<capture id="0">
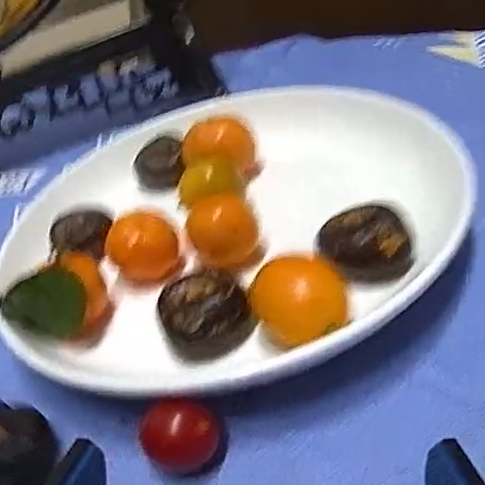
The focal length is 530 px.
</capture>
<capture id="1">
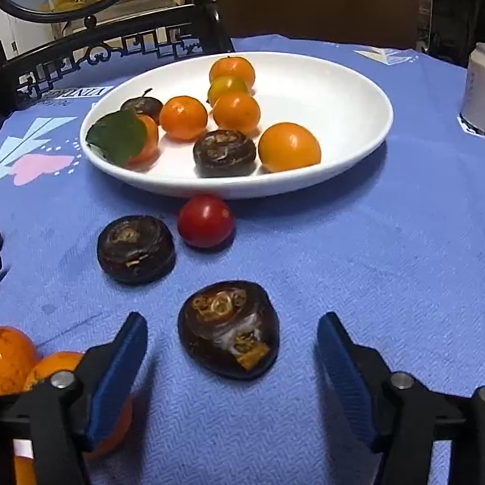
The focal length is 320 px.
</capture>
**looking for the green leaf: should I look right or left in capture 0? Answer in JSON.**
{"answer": "left"}

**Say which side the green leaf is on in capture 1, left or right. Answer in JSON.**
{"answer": "left"}

